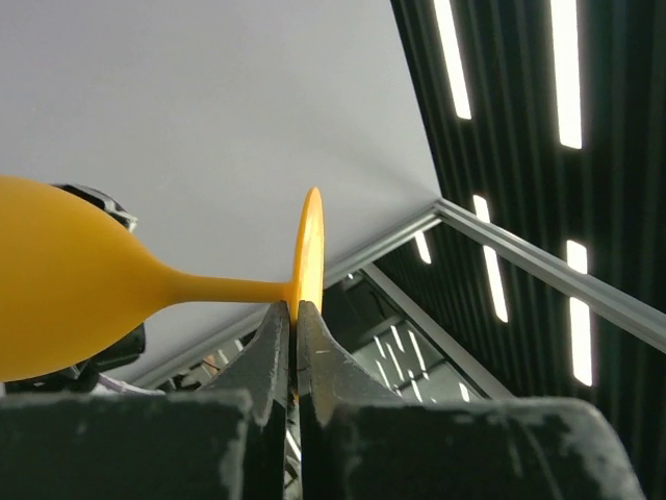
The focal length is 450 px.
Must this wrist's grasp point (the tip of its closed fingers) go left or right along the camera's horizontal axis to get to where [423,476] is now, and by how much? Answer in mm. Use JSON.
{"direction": "right", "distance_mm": 18}

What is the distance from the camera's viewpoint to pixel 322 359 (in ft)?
0.300

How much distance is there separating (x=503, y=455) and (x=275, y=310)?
9.9 cm

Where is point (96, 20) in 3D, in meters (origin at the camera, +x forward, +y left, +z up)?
(0.585, 0.322, 0.312)

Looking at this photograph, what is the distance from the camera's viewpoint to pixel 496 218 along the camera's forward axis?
283.2 cm

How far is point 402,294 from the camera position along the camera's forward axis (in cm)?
471.6

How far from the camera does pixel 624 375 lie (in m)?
2.526

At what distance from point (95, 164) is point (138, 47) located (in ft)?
0.601

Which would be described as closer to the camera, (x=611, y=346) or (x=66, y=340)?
(x=66, y=340)

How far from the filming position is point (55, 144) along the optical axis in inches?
24.57

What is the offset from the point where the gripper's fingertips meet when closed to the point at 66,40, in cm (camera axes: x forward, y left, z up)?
(43.1, 34.9, 30.2)

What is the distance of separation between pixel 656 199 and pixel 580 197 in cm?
36.0

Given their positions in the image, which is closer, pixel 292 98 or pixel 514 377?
pixel 292 98

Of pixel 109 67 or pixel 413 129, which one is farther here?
pixel 413 129

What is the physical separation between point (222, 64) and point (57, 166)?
0.289 meters

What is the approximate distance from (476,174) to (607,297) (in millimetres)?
2313

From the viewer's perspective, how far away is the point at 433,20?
2.541 meters

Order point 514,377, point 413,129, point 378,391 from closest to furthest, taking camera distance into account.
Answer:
point 378,391 < point 413,129 < point 514,377

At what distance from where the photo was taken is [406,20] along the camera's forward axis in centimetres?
275.1

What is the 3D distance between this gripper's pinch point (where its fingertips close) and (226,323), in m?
0.773

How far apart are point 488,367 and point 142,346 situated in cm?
401.6

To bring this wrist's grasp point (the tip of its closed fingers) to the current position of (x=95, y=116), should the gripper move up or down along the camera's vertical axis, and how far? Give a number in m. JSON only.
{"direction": "up", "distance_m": 0.214}

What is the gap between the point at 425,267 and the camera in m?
4.262

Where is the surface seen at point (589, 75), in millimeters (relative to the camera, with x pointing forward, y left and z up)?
(1837, -1010, 689)

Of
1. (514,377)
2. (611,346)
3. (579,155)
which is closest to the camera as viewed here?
(579,155)

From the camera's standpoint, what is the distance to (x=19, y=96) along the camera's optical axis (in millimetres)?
582

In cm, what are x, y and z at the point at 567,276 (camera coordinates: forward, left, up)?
(67.6, -34.0, -3.9)
